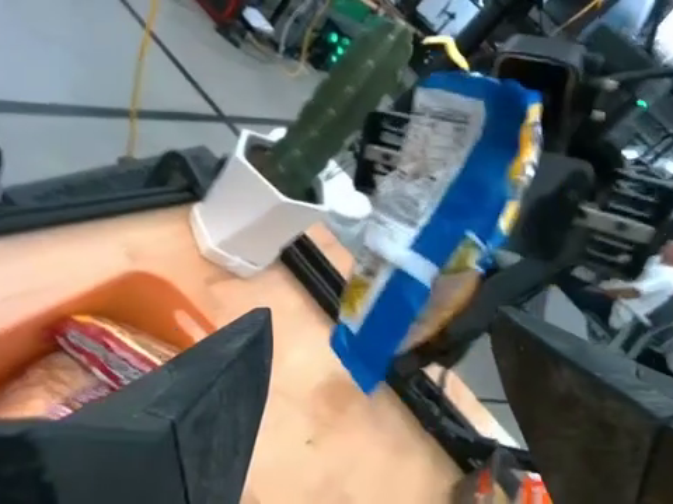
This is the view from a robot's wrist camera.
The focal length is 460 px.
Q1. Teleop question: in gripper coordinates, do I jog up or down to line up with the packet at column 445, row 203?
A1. Up.

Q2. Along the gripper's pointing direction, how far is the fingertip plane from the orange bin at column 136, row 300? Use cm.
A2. Approx. 26.2 cm.

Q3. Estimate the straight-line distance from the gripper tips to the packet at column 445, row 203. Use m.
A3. Approx. 0.051 m.

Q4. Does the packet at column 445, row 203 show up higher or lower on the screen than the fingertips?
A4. Higher.

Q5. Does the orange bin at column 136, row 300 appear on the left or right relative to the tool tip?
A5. Left.

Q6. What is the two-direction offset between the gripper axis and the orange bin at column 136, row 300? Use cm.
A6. Left 19.3 cm and down 11.6 cm.

